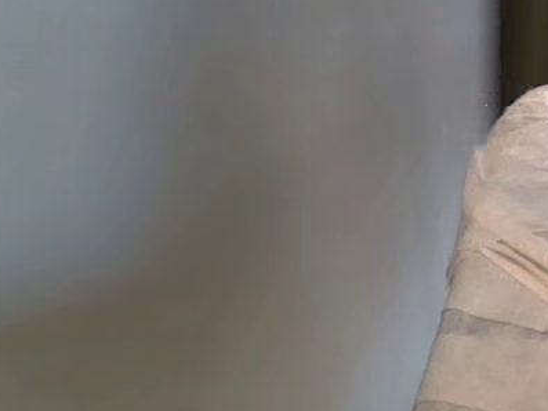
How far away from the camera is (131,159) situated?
1.896 feet

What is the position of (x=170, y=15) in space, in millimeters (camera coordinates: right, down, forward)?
(-56, -106, 527)

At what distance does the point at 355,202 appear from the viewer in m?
0.70

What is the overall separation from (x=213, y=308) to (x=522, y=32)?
0.31 meters

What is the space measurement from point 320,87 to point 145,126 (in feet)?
0.38

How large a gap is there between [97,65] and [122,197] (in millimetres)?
97

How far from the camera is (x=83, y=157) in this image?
562 millimetres

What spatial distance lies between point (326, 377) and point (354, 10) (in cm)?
37.0

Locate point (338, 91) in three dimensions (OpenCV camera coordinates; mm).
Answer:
(43, -78, 622)

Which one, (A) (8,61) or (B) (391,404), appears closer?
(A) (8,61)

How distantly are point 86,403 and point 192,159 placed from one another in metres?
0.21

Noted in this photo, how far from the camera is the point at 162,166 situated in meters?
0.59

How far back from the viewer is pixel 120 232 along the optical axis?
0.61 meters

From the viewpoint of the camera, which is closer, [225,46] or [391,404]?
[225,46]

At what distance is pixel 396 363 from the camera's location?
869 mm

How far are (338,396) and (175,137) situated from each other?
0.37 meters

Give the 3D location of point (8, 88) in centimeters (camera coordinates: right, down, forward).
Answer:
(-13.4, -6.2, 51.5)

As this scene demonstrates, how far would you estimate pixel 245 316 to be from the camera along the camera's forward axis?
2.367ft

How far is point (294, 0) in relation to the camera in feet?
1.82

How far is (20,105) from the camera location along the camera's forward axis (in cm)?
52.4
